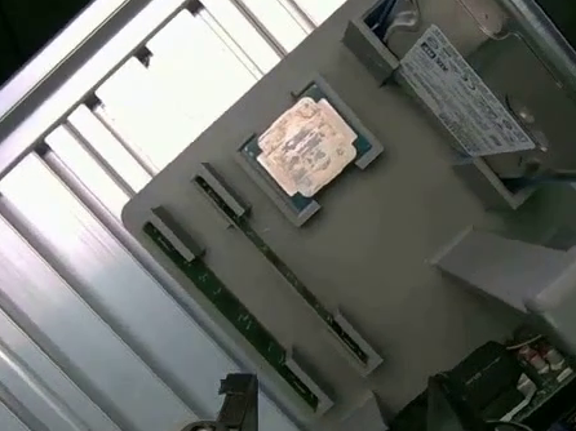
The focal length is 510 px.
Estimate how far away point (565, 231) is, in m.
0.295
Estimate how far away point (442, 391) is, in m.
0.131
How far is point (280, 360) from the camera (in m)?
0.281
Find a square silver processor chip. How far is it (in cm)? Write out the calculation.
Location: (308, 147)
Endpoints: (272, 176), (341, 118)
Apparent size = √((341 − 272)² + (176 − 118)²) = 90 px
Actual size ≈ 4.8 cm
Depth = focal length × actual size / apparent size = 510 × 4.8 / 90 = 27.2 cm
